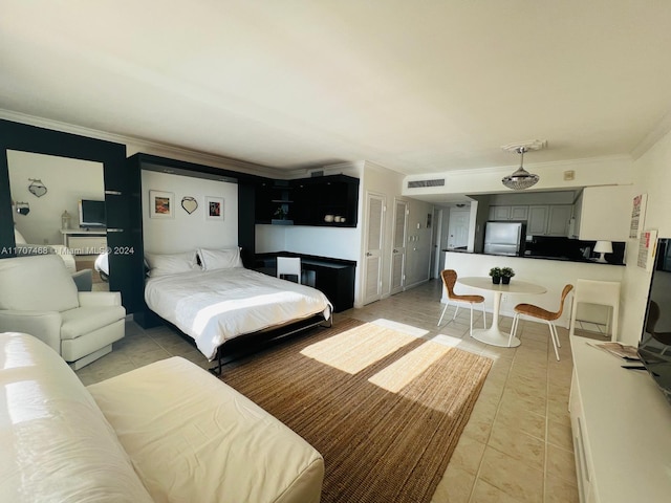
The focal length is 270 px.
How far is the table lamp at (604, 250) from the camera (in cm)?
432.4
